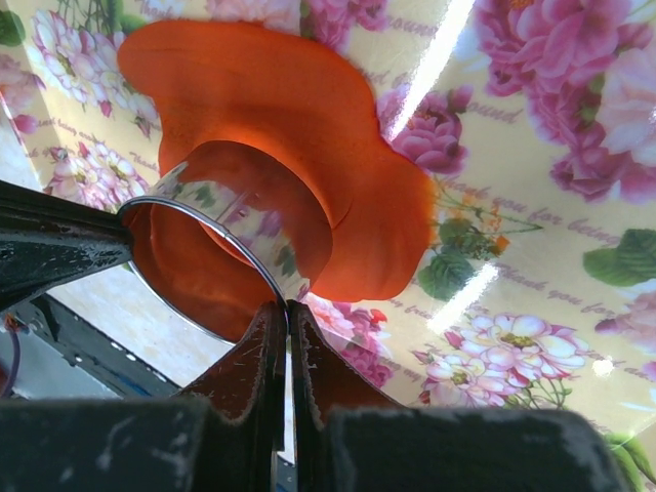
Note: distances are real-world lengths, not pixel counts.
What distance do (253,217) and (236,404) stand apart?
0.07m

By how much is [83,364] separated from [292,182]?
1.370 ft

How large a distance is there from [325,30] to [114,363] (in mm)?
392

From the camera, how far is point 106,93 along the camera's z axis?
17.5 cm

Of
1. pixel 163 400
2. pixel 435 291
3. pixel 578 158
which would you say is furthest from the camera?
pixel 435 291

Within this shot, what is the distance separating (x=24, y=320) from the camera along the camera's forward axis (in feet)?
1.46

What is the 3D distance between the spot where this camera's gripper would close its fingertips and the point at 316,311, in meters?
0.05

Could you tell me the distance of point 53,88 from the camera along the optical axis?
0.622 feet

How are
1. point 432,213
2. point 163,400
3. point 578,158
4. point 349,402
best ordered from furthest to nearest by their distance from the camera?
1. point 432,213
2. point 578,158
3. point 349,402
4. point 163,400

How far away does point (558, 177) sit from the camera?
0.12m

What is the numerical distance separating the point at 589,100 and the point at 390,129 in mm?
48

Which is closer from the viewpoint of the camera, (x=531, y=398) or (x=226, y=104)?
(x=226, y=104)

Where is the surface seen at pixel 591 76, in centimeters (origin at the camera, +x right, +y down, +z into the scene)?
(5.7, -3.7, 9.9)

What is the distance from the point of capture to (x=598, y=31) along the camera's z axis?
0.09m

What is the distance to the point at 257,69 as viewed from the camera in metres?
0.13

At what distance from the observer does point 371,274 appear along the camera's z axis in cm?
16.3

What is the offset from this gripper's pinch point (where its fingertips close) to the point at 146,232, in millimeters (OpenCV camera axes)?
(-51, -26, 4)

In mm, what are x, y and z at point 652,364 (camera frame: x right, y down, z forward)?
(98, 36, 139)

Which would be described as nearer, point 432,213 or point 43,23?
point 432,213

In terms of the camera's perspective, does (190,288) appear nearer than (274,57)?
No

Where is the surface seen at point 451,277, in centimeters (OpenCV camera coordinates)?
(4.1, 1.1, 15.2)

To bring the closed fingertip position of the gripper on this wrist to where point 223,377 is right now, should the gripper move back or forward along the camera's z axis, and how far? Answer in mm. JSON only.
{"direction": "back", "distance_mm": 66}

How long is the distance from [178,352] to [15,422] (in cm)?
31.1

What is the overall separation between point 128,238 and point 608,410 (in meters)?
0.18

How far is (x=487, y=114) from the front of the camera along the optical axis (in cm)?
11.4

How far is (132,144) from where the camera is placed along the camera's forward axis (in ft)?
0.61

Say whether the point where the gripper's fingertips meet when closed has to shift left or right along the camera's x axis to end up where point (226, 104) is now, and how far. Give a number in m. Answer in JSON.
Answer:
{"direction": "left", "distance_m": 0.021}
